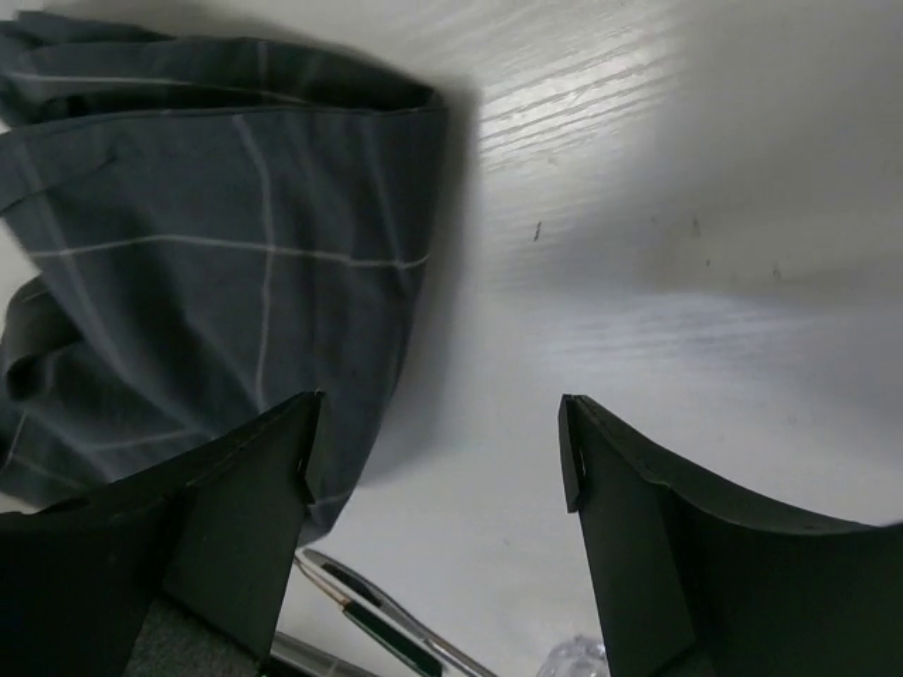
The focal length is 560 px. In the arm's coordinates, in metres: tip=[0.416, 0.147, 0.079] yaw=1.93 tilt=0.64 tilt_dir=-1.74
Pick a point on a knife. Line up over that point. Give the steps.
Knife: pixel (402, 618)
Where the gripper would land: (534, 319)
Offset right in the image ~ -0.082 m
Offset up in the image ~ -0.261 m
Image right, in the arm's axes = (cos(yaw), sin(yaw)) = (cos(1.93), sin(1.93)) = (-0.352, 0.936)
Image up, in the arm's axes = (-sin(yaw), cos(yaw)) = (-0.936, -0.352)
Move = offset right * image right + offset up * image up = -0.082 * (-0.352, 0.936) + (-0.261) * (-0.936, -0.352) = (0.273, 0.015) m
Target = tip + move = (0.416, 0.147) + (0.273, 0.015) = (0.689, 0.162) m
Length of the move = sqrt(0.273**2 + 0.015**2) = 0.273 m
Lined up before moving (within 0.02 m)? 0.273 >= 0.02, so no
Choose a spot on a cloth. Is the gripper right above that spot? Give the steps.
Cloth: pixel (212, 255)
Where the gripper would land: (534, 319)
Offset right in the image ~ -0.105 m
Offset up in the image ~ 0.015 m
Image right, in the arm's axes = (cos(yaw), sin(yaw)) = (cos(1.93), sin(1.93)) = (-0.352, 0.936)
Image up, in the arm's axes = (-sin(yaw), cos(yaw)) = (-0.936, -0.352)
Move = offset right * image right + offset up * image up = -0.105 * (-0.352, 0.936) + 0.015 * (-0.936, -0.352) = (0.023, -0.104) m
Target = tip + move = (0.416, 0.147) + (0.023, -0.104) = (0.439, 0.043) m
Length of the move = sqrt(0.023**2 + (-0.104)**2) = 0.107 m
Lined up (within 0.02 m)? 0.107 >= 0.02, so no
